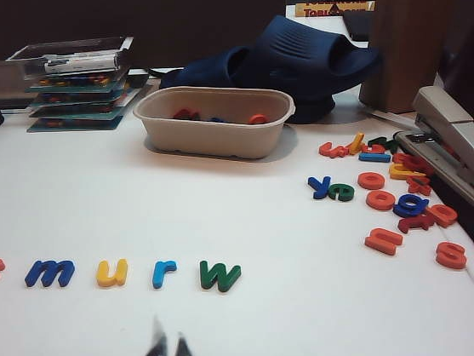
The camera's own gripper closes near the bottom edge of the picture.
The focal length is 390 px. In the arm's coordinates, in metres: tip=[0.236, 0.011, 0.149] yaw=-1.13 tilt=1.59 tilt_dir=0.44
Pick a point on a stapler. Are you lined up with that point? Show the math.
Stapler: at (441, 138)
Spot straight below the gripper: below the picture
Offset right in the picture ≈ 0.234 m
Offset up in the picture ≈ 0.310 m
Picture right, in the arm's axes = (cos(yaw), sin(yaw)) = (cos(-1.13), sin(-1.13)) = (0.427, -0.904)
Picture up, in the arm's axes = (-sin(yaw), cos(yaw)) = (0.904, 0.427)
Move = offset right × picture right + offset up × picture up = 0.234 × (0.427, -0.904) + 0.310 × (0.904, 0.427) = (0.380, -0.079) m
Target = tip + move = (0.236, 0.011) + (0.380, -0.079) = (0.616, -0.068) m
Distance to move = √(0.380² + (-0.079)²) = 0.388 m
Lined up (within 0.02 m)? 0.388 ≥ 0.02, so no
